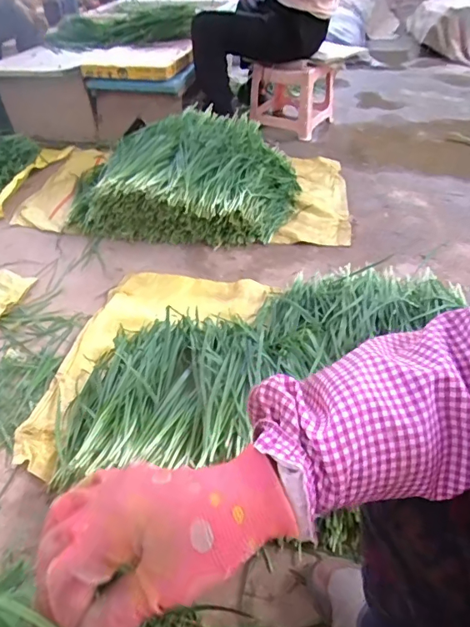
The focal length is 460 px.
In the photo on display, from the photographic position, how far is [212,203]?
3.921 ft

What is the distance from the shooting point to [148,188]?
1.184 metres

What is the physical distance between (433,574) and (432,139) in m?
1.738

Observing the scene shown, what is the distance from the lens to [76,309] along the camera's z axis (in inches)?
42.44

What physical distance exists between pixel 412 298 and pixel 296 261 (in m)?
0.347

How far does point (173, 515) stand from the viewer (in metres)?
0.240

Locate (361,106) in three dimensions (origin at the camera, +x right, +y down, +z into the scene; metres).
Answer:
(0.540, -0.886, 1.988)

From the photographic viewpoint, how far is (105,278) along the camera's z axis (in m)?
1.151

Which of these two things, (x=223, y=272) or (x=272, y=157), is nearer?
(x=223, y=272)

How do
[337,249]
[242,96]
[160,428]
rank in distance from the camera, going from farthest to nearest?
[242,96]
[337,249]
[160,428]

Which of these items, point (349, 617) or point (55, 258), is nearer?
point (349, 617)

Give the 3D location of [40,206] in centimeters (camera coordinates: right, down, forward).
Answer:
(-59.1, -32.5, 141.1)

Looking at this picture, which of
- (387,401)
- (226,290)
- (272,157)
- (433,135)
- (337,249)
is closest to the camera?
(387,401)

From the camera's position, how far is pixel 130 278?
1.141m

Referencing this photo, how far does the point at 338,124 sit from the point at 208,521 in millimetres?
1792

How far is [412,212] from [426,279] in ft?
1.454

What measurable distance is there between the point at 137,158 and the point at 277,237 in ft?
1.426

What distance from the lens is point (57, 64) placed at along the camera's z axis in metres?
1.632

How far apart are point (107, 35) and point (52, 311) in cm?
119.5

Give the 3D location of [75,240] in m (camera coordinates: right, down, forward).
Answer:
(-0.442, -0.202, 1.287)

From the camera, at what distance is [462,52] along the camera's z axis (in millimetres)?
2337

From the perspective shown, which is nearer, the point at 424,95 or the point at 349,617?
the point at 349,617

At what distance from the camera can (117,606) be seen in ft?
0.770
